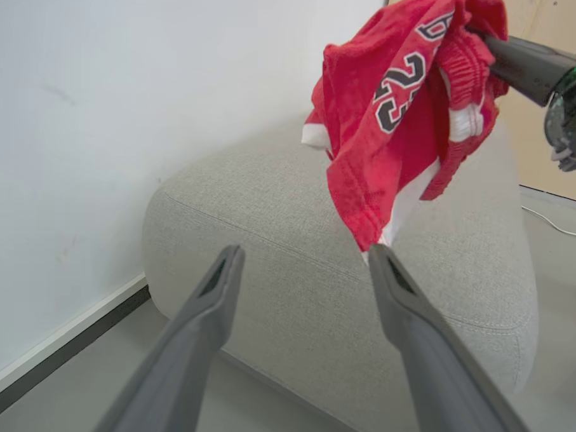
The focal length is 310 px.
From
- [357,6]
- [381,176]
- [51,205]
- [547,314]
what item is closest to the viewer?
[381,176]

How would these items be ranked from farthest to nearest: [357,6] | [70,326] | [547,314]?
[357,6] > [547,314] > [70,326]

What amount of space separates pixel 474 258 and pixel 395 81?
0.930ft

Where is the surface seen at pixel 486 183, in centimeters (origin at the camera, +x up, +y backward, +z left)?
(5.8, -52.9, -34.8)

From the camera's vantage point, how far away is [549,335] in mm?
720

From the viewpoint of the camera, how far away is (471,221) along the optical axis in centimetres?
41.4

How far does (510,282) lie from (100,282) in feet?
2.16

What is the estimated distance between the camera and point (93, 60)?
1.492 ft

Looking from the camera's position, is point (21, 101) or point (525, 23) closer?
point (21, 101)

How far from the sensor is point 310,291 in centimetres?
35.6

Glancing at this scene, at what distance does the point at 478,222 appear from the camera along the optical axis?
0.42 m

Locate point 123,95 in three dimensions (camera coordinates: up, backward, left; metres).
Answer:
(0.194, -0.512, 0.265)

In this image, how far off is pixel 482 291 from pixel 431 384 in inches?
12.96

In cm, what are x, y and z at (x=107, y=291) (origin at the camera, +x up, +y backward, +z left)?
(-14.7, -60.4, 35.0)

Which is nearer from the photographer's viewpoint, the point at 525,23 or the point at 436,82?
the point at 436,82

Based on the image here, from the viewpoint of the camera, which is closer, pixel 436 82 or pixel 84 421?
pixel 436 82

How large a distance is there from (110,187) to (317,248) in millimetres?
391

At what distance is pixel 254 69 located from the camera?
777 millimetres

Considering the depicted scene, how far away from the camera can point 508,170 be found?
61.1cm

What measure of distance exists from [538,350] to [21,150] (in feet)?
3.47

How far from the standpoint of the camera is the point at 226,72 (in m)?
0.70

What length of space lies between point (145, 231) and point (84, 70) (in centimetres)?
24.3

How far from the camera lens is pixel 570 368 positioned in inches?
25.20
